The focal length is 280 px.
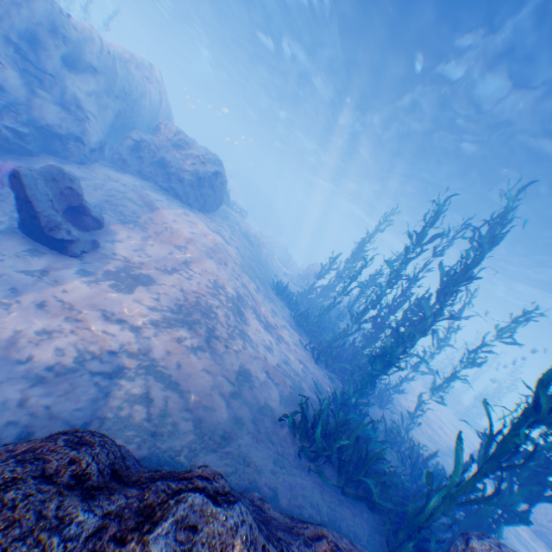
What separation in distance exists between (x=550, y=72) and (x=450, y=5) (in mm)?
4183

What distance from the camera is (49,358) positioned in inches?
168

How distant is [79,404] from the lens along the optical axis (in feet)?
12.8

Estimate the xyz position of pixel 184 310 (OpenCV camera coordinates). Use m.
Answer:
(-2.17, 0.83, 6.54)

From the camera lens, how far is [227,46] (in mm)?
25438

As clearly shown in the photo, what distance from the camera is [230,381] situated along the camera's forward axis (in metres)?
5.48

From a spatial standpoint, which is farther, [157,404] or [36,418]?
[157,404]

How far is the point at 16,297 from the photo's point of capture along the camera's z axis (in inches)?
195

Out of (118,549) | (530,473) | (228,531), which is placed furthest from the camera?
(530,473)

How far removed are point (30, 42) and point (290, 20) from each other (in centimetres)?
1360

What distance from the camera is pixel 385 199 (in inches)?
1200

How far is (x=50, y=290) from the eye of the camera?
17.7 ft

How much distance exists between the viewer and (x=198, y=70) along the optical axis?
38344mm

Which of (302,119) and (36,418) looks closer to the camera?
(36,418)

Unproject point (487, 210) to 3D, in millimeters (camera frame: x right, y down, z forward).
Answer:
(14421, -4494, 18797)

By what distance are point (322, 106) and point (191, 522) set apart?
86.4 feet

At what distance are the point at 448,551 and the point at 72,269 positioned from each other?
26.2 ft

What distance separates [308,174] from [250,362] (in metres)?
43.6

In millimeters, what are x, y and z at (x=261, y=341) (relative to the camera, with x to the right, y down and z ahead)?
(-400, 1856, 7762)

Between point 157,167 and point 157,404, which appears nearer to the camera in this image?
point 157,404

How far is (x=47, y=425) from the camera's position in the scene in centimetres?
355

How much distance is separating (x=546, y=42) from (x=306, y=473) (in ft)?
46.4

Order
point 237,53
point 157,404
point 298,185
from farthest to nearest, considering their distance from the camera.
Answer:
point 298,185
point 237,53
point 157,404
